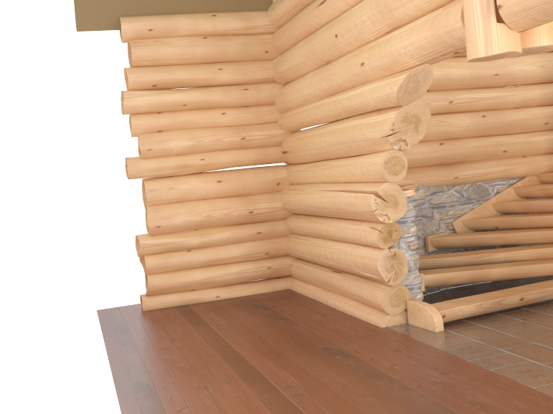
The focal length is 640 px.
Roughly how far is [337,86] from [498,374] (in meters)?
3.89

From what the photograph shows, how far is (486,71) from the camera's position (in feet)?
29.2

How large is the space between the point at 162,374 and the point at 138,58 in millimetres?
4949

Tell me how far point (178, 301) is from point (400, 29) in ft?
17.5

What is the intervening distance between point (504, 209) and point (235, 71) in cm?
441

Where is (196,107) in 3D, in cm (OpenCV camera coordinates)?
(-121, -152, 957)

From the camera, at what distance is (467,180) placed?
8985mm

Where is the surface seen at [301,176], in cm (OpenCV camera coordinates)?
(37, -46, 950)

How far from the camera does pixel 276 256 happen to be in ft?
33.3

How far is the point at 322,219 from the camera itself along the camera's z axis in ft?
29.1

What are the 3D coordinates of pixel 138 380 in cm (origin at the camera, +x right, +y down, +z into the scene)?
(-134, 168, 612)

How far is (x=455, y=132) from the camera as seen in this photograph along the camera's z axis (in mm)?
8845

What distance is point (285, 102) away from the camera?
9535mm

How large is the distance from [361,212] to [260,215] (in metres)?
2.76

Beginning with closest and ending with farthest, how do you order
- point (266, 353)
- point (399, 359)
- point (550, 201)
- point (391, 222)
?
point (399, 359)
point (266, 353)
point (391, 222)
point (550, 201)

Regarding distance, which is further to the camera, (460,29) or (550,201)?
(550,201)

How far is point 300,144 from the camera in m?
9.22

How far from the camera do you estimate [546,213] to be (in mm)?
8845

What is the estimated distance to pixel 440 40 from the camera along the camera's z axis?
5.63 metres

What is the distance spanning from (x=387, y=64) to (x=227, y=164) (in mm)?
3872

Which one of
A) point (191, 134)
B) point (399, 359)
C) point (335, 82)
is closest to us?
point (399, 359)

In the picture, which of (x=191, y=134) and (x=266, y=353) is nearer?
(x=266, y=353)

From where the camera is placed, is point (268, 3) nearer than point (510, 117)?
No
